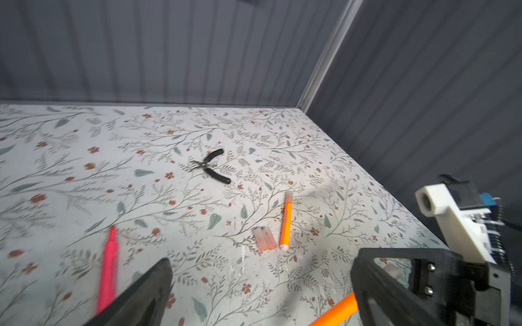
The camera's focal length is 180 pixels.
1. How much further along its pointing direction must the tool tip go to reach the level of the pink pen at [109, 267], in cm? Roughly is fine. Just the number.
9
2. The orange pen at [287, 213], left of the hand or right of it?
right
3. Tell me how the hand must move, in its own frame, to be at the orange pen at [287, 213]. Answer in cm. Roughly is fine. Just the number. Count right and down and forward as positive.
[6, 17, 23]
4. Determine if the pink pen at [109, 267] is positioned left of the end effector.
yes
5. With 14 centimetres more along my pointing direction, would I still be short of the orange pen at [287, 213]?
yes
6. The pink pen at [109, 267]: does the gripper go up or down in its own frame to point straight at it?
down
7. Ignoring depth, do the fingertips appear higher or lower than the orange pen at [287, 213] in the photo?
lower
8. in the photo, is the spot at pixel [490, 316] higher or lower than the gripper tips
lower
